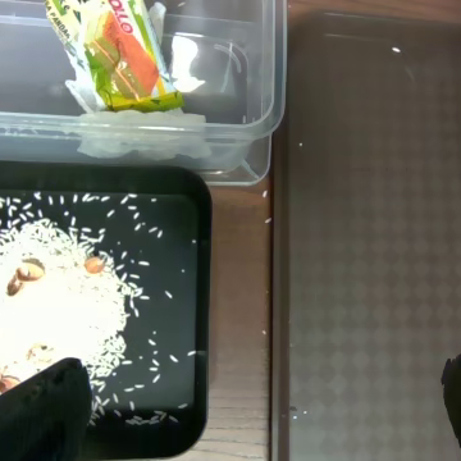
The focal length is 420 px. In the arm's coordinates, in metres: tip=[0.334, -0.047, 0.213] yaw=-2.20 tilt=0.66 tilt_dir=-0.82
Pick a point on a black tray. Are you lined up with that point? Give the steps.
Black tray: pixel (172, 205)
Where the gripper would land if lowered straight down: (219, 331)
Error right in the image ~ -0.038 m
Error up in the image ~ 0.095 m
Image right, in the arm's axes = (cos(yaw), sin(yaw)) = (cos(-2.20), sin(-2.20)) = (-0.589, -0.808)
Image up, in the arm's axes = (-sin(yaw), cos(yaw)) = (0.808, -0.589)
Move = error right * image right + error up * image up = -0.038 * (-0.589, -0.808) + 0.095 * (0.808, -0.589) = (0.099, -0.025) m
Goal = tip + move = (0.334, -0.047) + (0.099, -0.025) = (0.433, -0.072) m
Length of the move = sqrt(0.099**2 + (-0.025)**2) = 0.102 m
Lined up (within 0.02 m)? 0.102 >= 0.02, so no
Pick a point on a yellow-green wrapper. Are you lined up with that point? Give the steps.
Yellow-green wrapper: pixel (114, 51)
Where the gripper would land if lowered straight down: (219, 331)
Error right in the image ~ -0.074 m
Error up in the image ~ 0.174 m
Image right, in the arm's axes = (cos(yaw), sin(yaw)) = (cos(-2.20), sin(-2.20)) = (-0.589, -0.808)
Image up, in the arm's axes = (-sin(yaw), cos(yaw)) = (0.808, -0.589)
Move = error right * image right + error up * image up = -0.074 * (-0.589, -0.808) + 0.174 * (0.808, -0.589) = (0.184, -0.043) m
Goal = tip + move = (0.334, -0.047) + (0.184, -0.043) = (0.518, -0.090) m
Length of the move = sqrt(0.184**2 + (-0.043)**2) = 0.189 m
Lined up (within 0.02 m)? 0.189 >= 0.02, so no
